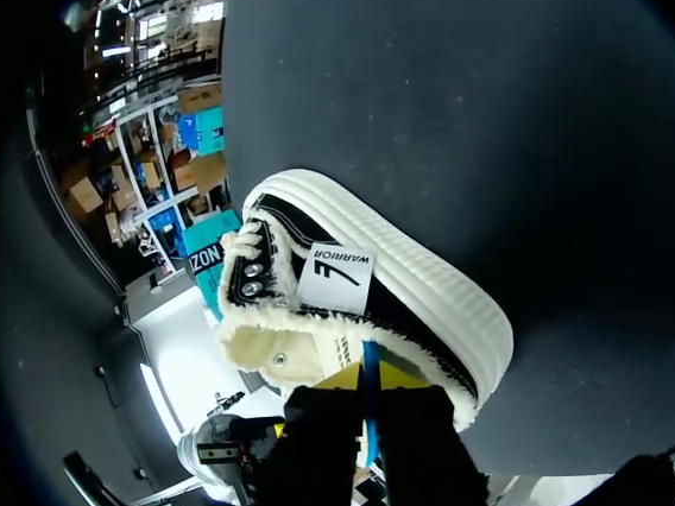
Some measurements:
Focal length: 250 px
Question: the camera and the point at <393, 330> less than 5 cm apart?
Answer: no

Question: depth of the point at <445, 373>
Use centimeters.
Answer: 8.7

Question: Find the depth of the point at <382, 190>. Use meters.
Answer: 0.140

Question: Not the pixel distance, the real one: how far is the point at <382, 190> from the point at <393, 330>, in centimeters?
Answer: 8.0

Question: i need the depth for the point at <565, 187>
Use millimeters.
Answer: 57

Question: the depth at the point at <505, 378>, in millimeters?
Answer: 108

